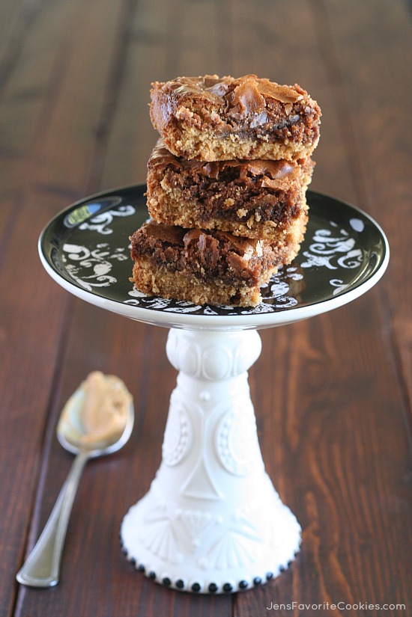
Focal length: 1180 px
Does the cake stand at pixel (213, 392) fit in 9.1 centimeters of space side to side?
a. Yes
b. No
b.

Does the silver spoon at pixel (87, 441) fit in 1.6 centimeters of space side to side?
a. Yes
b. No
b.

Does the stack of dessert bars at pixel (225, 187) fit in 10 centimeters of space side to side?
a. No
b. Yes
b.

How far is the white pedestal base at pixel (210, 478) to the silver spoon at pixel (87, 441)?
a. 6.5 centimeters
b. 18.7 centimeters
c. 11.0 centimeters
c.

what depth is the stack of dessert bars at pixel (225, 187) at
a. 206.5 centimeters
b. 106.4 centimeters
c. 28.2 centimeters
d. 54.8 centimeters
d.

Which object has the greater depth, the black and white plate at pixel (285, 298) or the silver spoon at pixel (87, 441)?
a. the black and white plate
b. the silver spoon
b.

